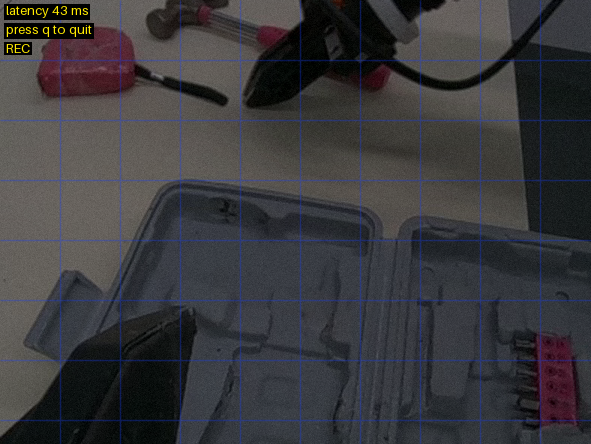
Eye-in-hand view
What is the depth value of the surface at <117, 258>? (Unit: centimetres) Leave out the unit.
31.1
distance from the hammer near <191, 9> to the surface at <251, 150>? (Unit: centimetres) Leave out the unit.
15.5
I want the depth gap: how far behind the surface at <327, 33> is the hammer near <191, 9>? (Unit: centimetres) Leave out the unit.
11.6
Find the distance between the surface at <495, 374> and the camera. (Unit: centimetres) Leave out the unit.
25.3
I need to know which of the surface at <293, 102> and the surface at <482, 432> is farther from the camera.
surface at <293, 102>
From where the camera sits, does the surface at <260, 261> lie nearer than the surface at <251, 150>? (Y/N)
Y
